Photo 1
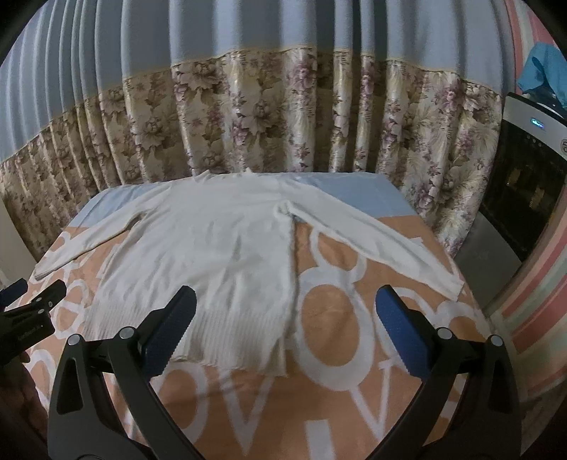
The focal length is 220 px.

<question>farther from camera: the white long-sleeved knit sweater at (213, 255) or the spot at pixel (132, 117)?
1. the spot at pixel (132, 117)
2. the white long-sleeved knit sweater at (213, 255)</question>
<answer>1</answer>
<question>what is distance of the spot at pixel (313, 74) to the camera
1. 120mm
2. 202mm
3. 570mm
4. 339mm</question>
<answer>3</answer>
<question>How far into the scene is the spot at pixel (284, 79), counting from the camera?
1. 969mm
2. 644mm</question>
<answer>2</answer>
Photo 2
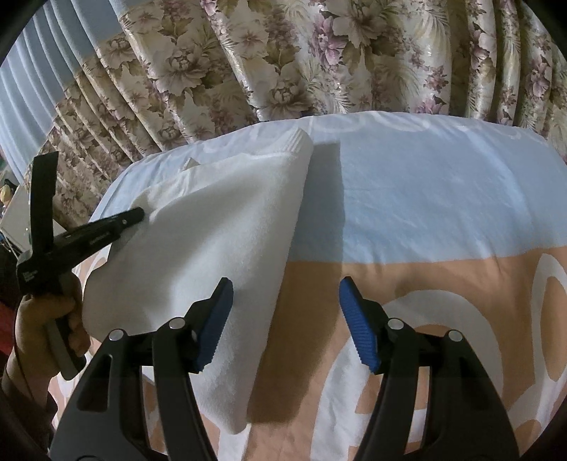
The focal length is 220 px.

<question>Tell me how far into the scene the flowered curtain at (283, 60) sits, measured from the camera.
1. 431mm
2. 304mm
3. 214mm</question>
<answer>1</answer>
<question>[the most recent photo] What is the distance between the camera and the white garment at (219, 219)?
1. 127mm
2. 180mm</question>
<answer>2</answer>
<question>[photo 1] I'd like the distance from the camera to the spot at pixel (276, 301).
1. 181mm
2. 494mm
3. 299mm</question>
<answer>3</answer>
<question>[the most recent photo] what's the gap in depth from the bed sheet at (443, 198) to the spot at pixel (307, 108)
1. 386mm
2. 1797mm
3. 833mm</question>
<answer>1</answer>
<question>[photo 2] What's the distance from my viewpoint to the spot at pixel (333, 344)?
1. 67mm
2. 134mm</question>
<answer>2</answer>
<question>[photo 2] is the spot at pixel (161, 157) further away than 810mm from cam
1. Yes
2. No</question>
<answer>2</answer>
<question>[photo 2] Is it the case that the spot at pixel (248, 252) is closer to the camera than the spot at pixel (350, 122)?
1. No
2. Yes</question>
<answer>2</answer>
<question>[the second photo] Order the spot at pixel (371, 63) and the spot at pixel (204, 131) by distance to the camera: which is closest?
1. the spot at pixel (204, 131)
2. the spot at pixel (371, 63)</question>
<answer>2</answer>
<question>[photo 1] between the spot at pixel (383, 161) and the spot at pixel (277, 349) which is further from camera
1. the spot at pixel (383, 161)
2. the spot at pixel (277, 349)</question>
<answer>1</answer>
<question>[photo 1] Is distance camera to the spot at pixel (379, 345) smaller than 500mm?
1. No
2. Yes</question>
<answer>2</answer>
